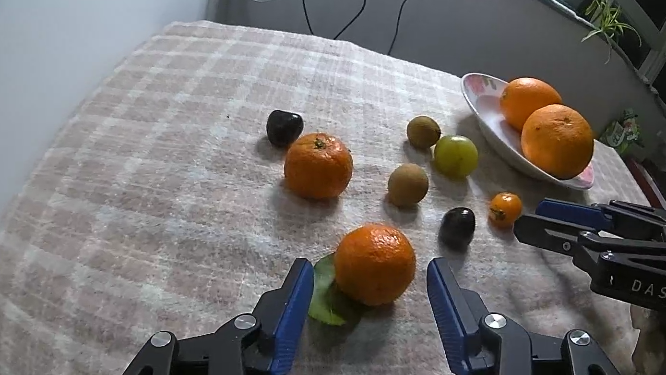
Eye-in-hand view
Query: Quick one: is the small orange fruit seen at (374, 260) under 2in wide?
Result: Yes
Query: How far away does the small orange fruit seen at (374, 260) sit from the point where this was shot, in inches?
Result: The small orange fruit seen at (374, 260) sits 4.6in from the camera.
